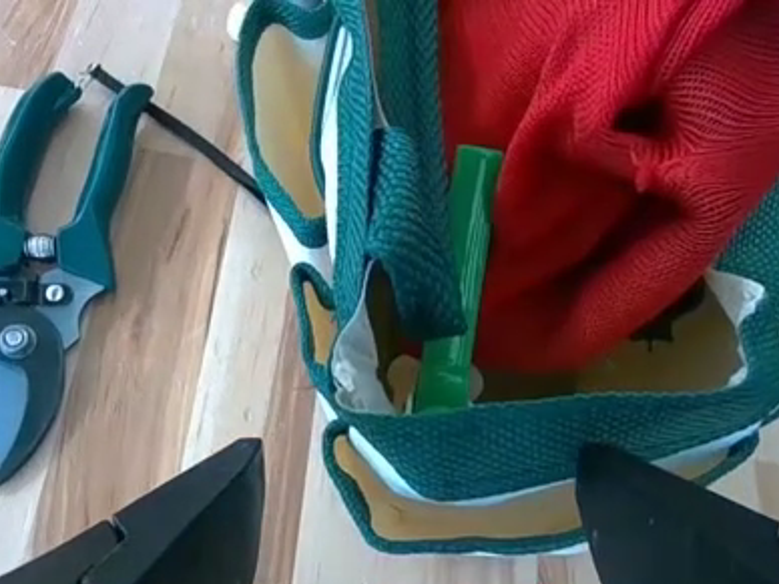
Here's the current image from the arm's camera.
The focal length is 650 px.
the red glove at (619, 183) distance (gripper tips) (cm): 7.3
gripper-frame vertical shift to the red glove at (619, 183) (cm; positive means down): -4.5
